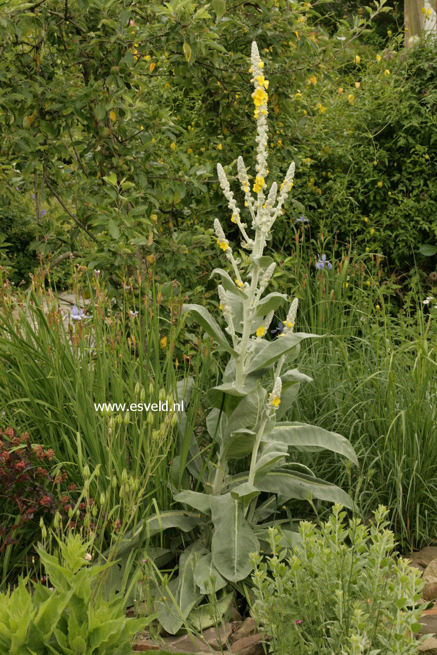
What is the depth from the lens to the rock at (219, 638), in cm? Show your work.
Edge pixels: (202, 634), (231, 634)
Physical size across the view ≈ 10.4 cm
Size in pixels = 231 - 202 = 29 px
Focal length ≈ 670 px
Distance = focal length × physical size / size in pixels = 670 × 10.4 / 29 = 240.3 cm
